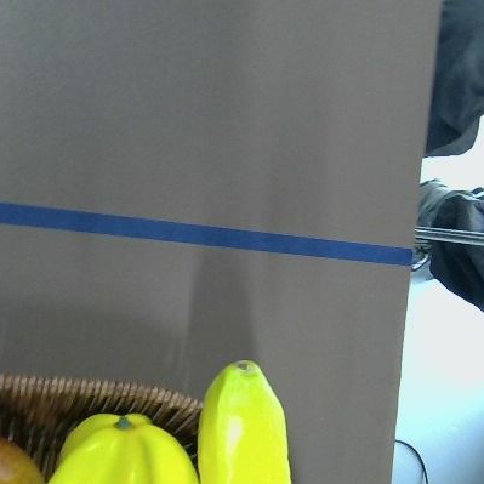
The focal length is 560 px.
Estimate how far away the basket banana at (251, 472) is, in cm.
23.0
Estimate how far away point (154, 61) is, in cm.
28.9
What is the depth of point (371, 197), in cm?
32.0
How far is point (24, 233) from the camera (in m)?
0.28
